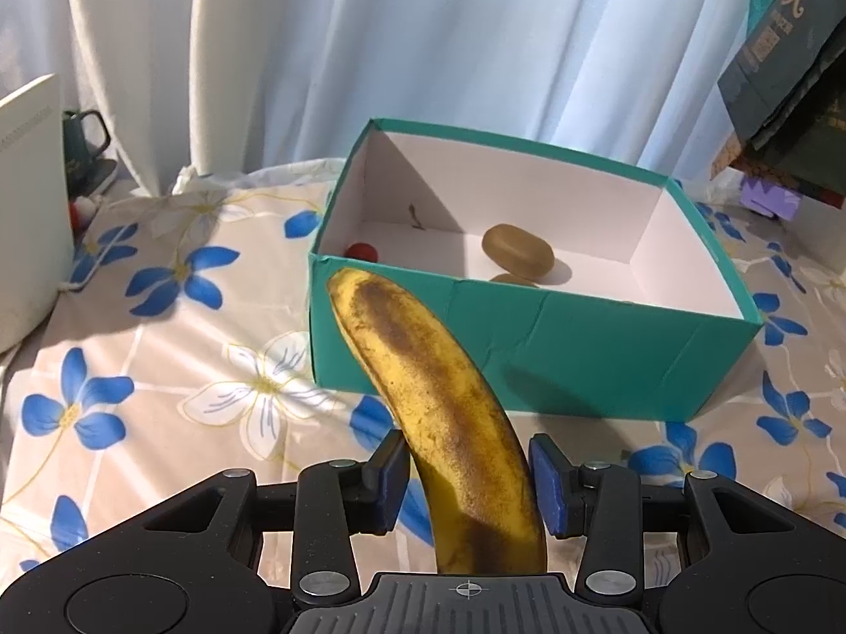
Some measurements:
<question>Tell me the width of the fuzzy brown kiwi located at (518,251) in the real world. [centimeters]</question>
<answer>Somewhere near 4.0 cm.</answer>
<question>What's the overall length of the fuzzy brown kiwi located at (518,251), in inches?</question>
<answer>It measures roughly 2.7 in.</answer>
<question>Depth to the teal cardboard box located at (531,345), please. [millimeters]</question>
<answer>The depth is 281 mm.</answer>
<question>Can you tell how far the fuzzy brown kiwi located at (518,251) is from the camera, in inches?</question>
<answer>It's about 16.2 in away.</answer>
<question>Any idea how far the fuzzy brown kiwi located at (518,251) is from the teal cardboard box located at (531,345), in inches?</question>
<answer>Best guess: 5.9 in.</answer>
